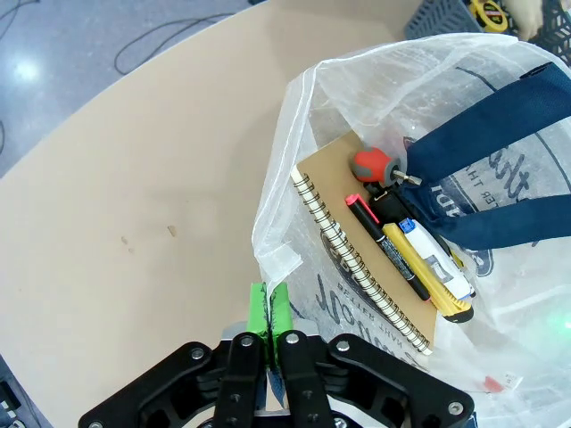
The red-handled screwdriver at (370, 164) sits 26 centimeters from the camera.
In this photo, of point (69, 70) and the kraft-brown spiral notebook at (357, 242), the more distant one is point (69, 70).
The black marker at (388, 251) has a depth from the camera of 26 centimeters.
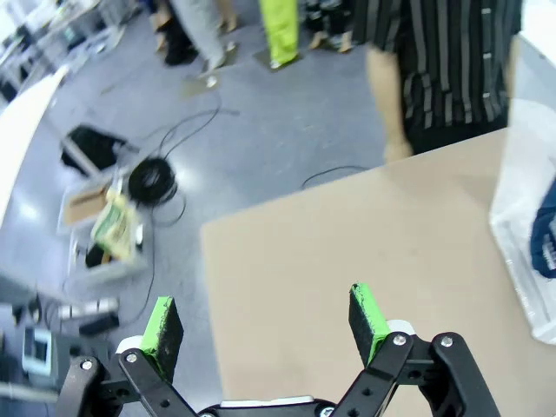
Point (253, 101) sits 217 centimeters from the camera.
In this photo, of point (60, 218) and point (228, 93), the more distant one is point (228, 93).
Point (38, 154) has a depth from the camera of 279 centimeters.
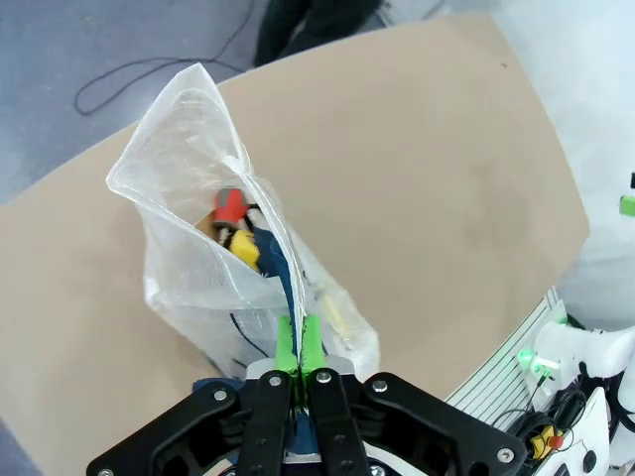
Point (199, 44) sits 132 centimeters from the camera.
In this photo, of point (43, 115) and point (62, 169), the more distant one is point (43, 115).
Point (26, 314) has a depth from the camera of 35 centimeters.
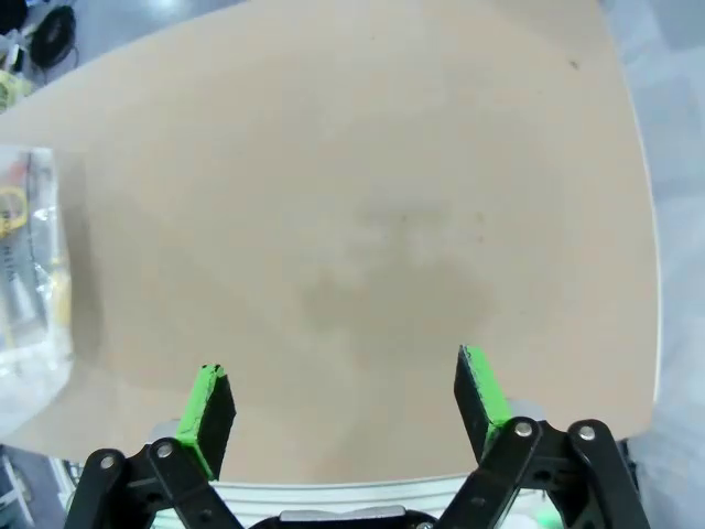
Point (231, 106) sits 41 centimeters from the camera.
Point (296, 217) has a depth from the camera of 41 centimeters.
